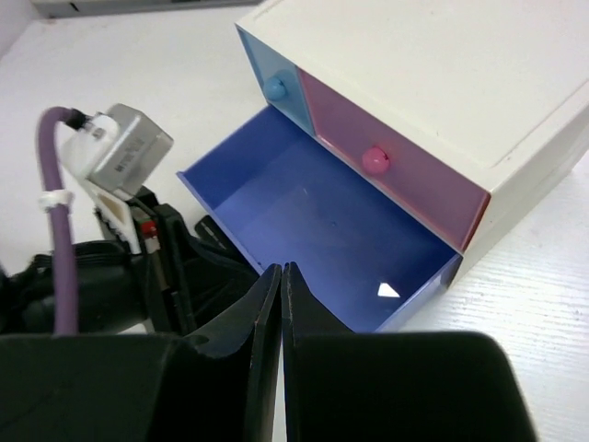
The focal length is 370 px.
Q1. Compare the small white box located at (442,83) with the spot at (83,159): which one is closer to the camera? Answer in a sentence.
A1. The spot at (83,159) sits closer.

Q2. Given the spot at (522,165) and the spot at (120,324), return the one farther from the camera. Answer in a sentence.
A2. The spot at (120,324) lies farther out.

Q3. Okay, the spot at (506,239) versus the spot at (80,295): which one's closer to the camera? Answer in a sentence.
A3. That's the spot at (80,295).

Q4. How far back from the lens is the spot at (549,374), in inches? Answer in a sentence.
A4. It's roughly 10.5 inches from the lens.

